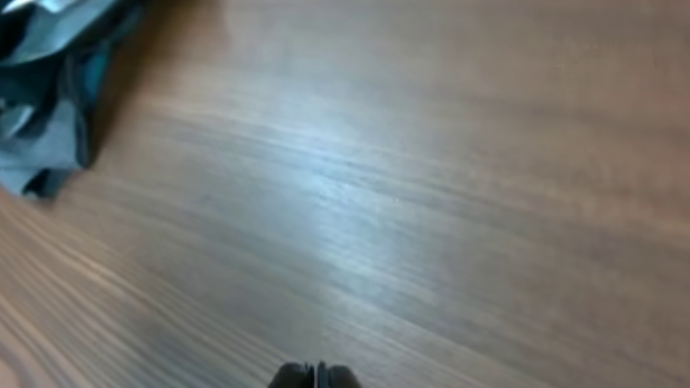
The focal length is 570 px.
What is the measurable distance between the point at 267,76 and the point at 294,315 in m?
0.181

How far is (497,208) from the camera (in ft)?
1.027

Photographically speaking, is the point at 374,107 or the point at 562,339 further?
the point at 374,107

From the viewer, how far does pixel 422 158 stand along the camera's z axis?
0.343m

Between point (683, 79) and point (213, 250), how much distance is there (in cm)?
29.8

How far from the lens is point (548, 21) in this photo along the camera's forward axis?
1.094ft

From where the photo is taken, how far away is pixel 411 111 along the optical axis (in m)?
0.358

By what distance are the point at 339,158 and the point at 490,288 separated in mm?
127

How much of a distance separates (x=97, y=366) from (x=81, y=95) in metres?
0.236

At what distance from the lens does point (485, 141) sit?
32.8 cm

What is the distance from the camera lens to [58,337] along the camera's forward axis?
0.442 metres

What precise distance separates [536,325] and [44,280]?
39.7 centimetres

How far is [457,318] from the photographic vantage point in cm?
30.5

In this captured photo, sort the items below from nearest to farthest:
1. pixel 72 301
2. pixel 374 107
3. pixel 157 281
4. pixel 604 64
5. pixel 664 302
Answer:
pixel 664 302, pixel 604 64, pixel 374 107, pixel 157 281, pixel 72 301

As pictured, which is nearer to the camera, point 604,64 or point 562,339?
point 562,339

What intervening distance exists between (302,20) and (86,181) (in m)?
0.237

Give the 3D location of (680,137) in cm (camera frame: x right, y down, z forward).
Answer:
(16.2, -2.7, 28.3)

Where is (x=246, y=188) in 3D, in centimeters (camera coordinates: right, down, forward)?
(-7.0, -0.4, 39.9)

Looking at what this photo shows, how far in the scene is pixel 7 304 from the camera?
48.6 centimetres

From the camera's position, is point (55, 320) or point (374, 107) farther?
point (55, 320)

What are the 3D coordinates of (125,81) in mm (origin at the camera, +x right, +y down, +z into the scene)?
(-200, -102, 506)

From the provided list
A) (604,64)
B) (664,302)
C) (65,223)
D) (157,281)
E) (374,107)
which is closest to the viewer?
(664,302)

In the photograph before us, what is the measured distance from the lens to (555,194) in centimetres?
30.2
